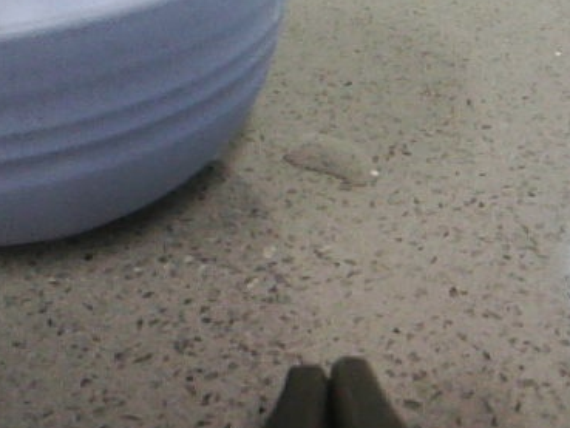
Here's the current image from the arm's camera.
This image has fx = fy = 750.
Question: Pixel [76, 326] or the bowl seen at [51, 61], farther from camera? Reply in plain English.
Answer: My answer is pixel [76, 326].

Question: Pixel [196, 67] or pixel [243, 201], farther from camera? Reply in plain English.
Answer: My answer is pixel [243, 201].

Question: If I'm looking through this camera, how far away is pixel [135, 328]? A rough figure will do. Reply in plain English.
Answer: Close to 18 centimetres.

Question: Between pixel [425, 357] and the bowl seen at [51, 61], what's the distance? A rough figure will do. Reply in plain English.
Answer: 10 centimetres or so.

